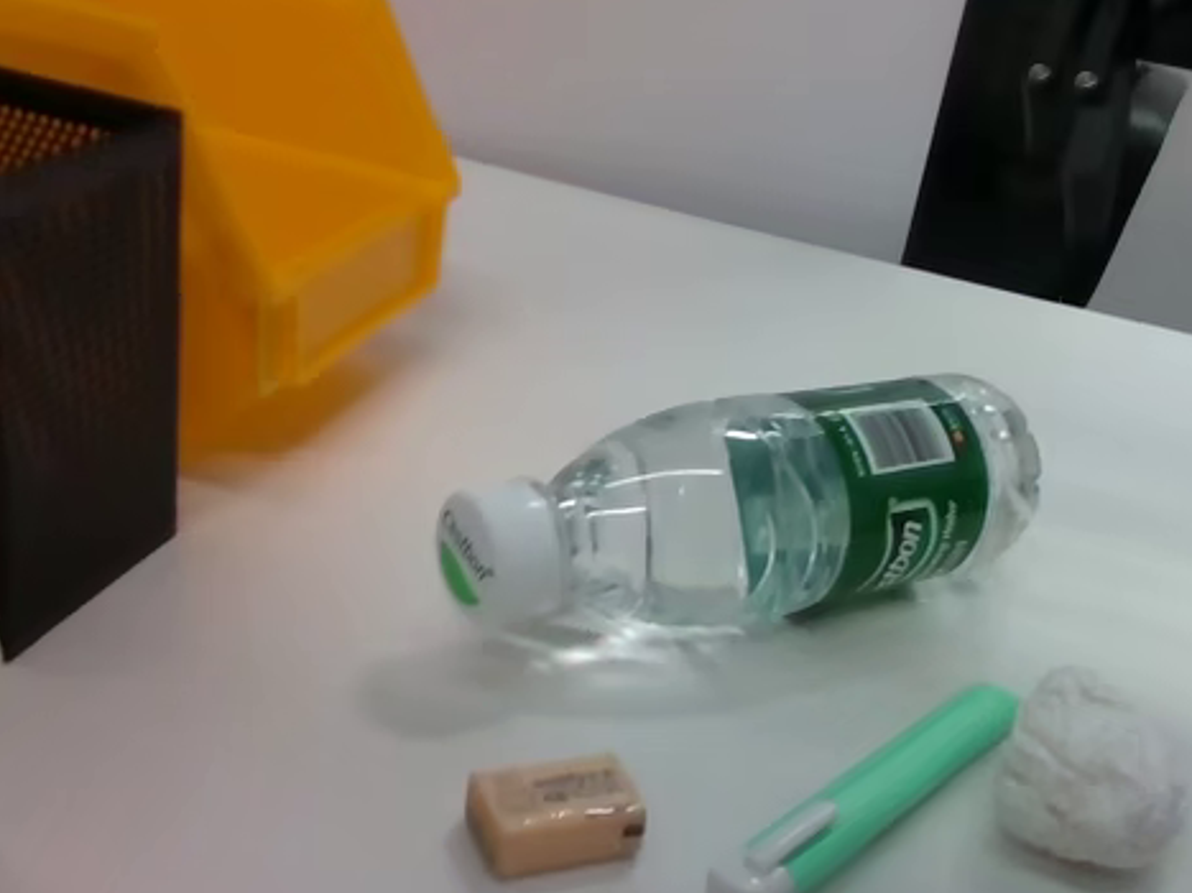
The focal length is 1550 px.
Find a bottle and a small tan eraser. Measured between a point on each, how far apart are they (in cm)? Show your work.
Bottle: at (738, 509), depth: about 38.4 cm
Small tan eraser: at (550, 815), depth: about 31.7 cm
Gap in the image plane: about 7.5 cm
Depth gap = 38.4 - 31.7 = 6.7 cm
Straight-line distance = sqrt(gap in the image plane^2 + depth gap^2) = sqrt(7.5^2 + 6.7^2) = 10.1 cm
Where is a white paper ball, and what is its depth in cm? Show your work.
Location: (1088, 794)
Edges: (1012, 739), (1182, 807)
Size in the image = sqrt((1182 - 1012)^2 + (807 - 739)^2) = 183 px
True size: about 4.1 cm
Distance = focal length * true size / size in the image = 1550 * 4.1 / 183 = 34.7 cm
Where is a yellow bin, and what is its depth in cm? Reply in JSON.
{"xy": [317, 159], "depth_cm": 51.5}
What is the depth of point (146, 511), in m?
0.39
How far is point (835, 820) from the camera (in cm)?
33.3
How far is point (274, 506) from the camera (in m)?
0.43
